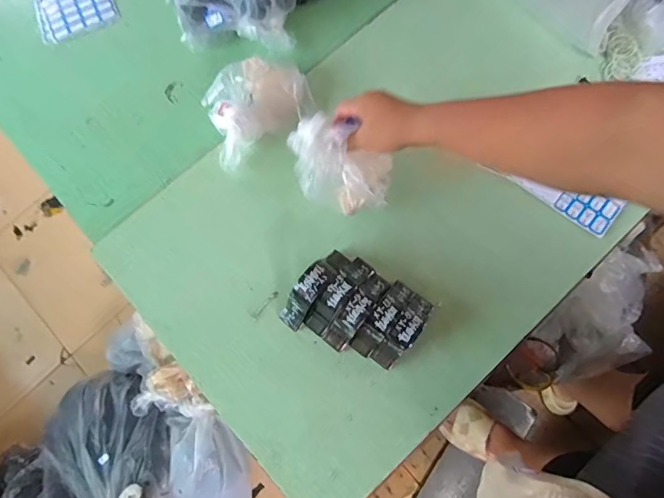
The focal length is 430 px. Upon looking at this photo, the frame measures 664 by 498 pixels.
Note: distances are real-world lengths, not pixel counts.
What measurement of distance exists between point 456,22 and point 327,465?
29.26 inches

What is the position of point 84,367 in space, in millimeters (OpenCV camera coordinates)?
(-781, 373, 1346)

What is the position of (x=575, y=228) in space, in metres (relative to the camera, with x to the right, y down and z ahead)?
(0.357, -0.030, 0.633)

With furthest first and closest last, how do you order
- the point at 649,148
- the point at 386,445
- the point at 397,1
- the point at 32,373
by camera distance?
the point at 32,373
the point at 397,1
the point at 386,445
the point at 649,148

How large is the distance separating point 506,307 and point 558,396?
2.059 ft

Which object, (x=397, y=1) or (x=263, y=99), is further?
(x=397, y=1)

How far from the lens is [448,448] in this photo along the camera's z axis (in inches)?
43.96

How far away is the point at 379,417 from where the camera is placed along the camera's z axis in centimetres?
57.4

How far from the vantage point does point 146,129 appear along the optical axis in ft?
2.287

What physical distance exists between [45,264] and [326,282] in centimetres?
128.3

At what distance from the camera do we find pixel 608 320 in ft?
2.640

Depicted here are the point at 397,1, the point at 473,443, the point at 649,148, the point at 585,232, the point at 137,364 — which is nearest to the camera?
the point at 649,148

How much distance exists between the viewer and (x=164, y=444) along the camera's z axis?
1.091 meters

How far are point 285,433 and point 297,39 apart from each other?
1.992ft

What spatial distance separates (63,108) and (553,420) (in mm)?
1324

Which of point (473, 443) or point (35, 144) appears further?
point (473, 443)

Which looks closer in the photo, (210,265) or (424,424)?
(424,424)

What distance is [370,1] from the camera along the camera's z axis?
0.765 m

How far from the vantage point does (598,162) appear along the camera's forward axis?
360 mm

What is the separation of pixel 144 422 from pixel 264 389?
72.1 centimetres

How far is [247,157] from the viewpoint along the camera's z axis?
2.176ft

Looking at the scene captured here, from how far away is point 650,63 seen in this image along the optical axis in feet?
2.305

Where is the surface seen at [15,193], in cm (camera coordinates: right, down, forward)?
(-106.3, -18.7, 144.3)
